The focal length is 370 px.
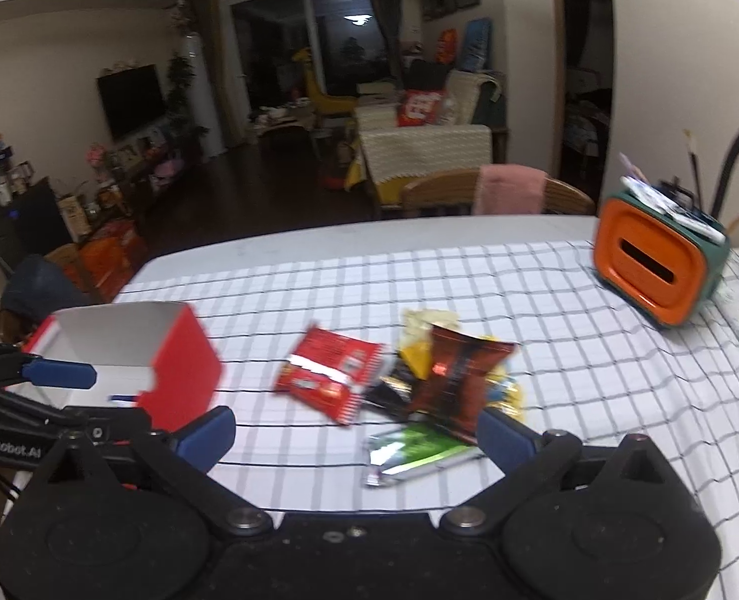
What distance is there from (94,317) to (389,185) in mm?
1818

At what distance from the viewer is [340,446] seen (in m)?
0.338

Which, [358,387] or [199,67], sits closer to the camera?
[358,387]

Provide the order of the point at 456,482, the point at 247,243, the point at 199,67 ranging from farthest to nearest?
1. the point at 199,67
2. the point at 247,243
3. the point at 456,482

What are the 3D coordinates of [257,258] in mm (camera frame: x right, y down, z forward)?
(-196, -75, 633)

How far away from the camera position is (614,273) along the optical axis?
45.9 centimetres

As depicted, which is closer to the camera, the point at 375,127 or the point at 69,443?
the point at 69,443

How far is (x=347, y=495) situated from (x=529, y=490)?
27.6 centimetres

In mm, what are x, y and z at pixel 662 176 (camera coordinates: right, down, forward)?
(809, -358, 754)

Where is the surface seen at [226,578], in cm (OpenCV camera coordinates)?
(-2.0, 3.9, 3.9)

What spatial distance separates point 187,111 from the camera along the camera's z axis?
3730 millimetres

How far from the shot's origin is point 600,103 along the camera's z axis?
8.889 ft

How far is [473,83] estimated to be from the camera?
5.873ft

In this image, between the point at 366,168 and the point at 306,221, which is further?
the point at 306,221

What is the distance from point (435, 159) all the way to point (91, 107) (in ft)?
9.691

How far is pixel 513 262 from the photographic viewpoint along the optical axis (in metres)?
0.544

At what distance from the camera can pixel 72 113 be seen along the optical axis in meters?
2.043

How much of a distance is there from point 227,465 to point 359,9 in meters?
4.999

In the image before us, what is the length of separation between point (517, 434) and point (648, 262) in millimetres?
455

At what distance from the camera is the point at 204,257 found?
2.181ft

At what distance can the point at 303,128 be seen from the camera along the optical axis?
3.134m

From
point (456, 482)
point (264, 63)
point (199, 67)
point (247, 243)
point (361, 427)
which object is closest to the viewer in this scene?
point (456, 482)

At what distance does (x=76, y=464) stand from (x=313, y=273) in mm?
519
